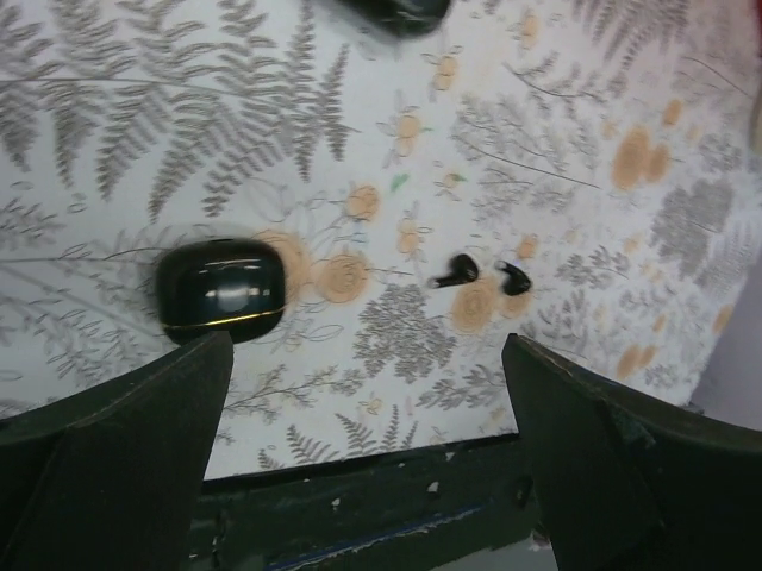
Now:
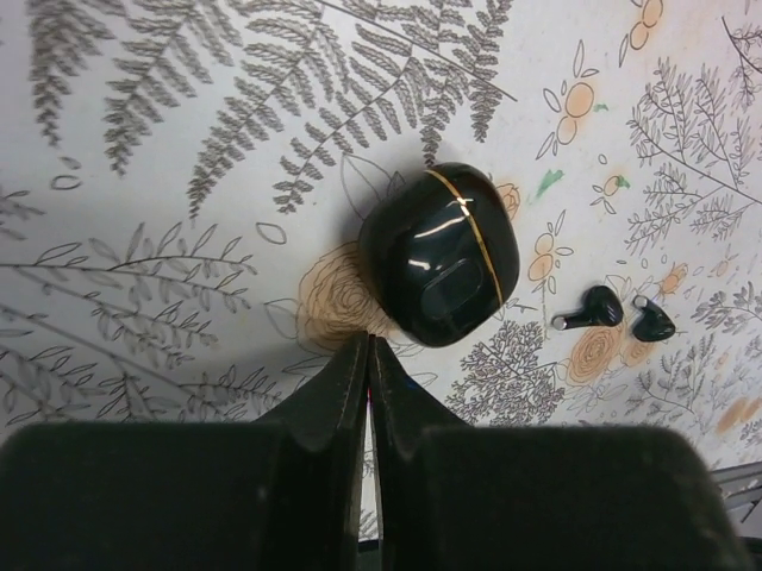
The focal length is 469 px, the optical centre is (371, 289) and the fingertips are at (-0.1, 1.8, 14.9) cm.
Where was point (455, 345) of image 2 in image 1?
[351, 303]
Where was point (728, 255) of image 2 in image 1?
[572, 225]
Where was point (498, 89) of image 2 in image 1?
[345, 127]
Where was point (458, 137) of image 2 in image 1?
[322, 159]
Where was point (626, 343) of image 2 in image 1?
[501, 299]
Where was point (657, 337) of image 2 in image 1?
[518, 291]
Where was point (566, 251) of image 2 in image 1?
[425, 230]
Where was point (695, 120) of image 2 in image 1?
[506, 130]
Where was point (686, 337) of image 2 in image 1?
[556, 293]
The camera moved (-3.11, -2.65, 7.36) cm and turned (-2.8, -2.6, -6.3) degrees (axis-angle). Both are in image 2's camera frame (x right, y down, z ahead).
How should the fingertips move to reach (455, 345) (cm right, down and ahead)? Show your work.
Same point in image 1: (351, 303)
Lens distortion: small
Corrected for the turn = (351, 303) rotated by (2.8, 2.6, 6.3) degrees = (372, 279)
Parallax in x = 372 - 455 = -83 px
Pixels from centre = 372 - 371 = 1 px
Depth = (focal length * move right - pixels from centre * move ahead) / parallax = (469 * (-3.11) - 1 * 7.36) / (-83) = (-1458.59 - 7.36) / (-83) = -1465.95 / (-83) = 17.7 cm
Right of the camera = (x - centre x) * depth / focal length = (455 - 371) * 17.7 / 469 = 3.2 cm
Down from the camera = (y - centre y) * depth / focal length = (345 - 289) * 17.7 / 469 = 2.1 cm
From the fingertips = (right, down, depth) - fingertips = (3.2, 2.1, 17.7) - (-0.1, 1.8, 14.9) = (3.3, 0.3, 2.8) cm
Between the fingers? no
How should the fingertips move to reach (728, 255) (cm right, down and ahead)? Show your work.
Same point in image 1: (572, 225)
Lens distortion: small
Corrected for the turn = (572, 225) rotated by (2.8, 2.6, 6.3) degrees = (606, 224)
Parallax in x = 606 - 728 = -122 px
Pixels from centre = 606 - 371 = 235 px
Depth = (focal length * move right - pixels from centre * move ahead) / parallax = (469 * (-3.11) - 235 * 7.36) / (-122) = (-1458.59 - 1729.6) / (-122) = -3188.19 / (-122) = 26.1 cm
Right of the camera ≈ 20.2 cm
Down from the camera ≈ -2.0 cm
From the fingertips = (right, down, depth) - fingertips = (20.2, -2.0, 26.1) - (-0.1, 1.8, 14.9) = (20.3, -3.8, 11.2) cm
Between the fingers? no
